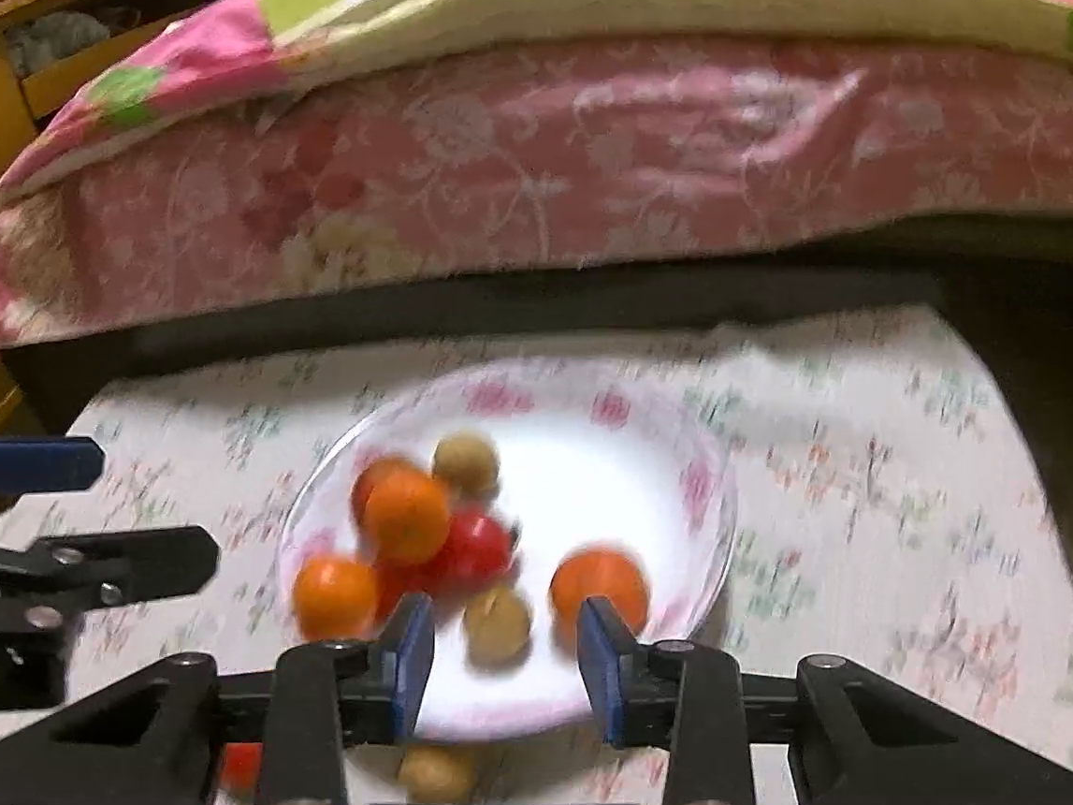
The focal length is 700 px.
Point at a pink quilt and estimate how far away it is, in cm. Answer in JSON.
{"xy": [582, 152], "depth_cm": 31.7}
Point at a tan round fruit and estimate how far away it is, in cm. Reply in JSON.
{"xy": [462, 456], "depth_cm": 29.5}
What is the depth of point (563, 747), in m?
0.222
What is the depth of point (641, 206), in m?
0.319
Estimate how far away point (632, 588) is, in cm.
22.8
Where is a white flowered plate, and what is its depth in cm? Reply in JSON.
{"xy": [602, 456], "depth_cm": 30.2}
